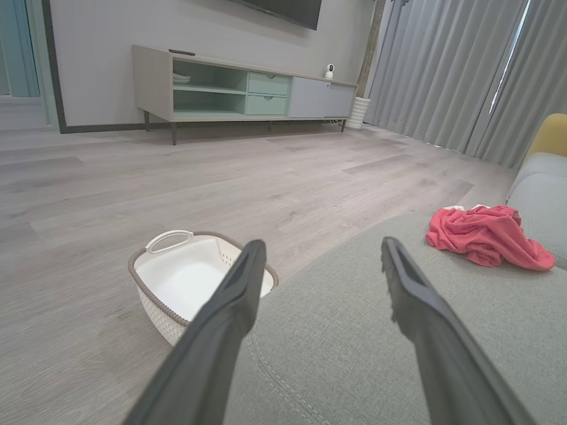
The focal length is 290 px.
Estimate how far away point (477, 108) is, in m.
3.396
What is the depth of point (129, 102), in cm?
179.6
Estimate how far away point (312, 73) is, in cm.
298.1
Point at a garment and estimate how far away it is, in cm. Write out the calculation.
Position in the image: (480, 232)
Edge pixels: (489, 266), (493, 206)
Size in the image = √((493 − 489)² + (266 − 206)²) = 60 px
Actual size ≈ 8.9 cm
Depth = focal length × actual size / size in the image = 290 × 8.9 / 60 = 43.0 cm
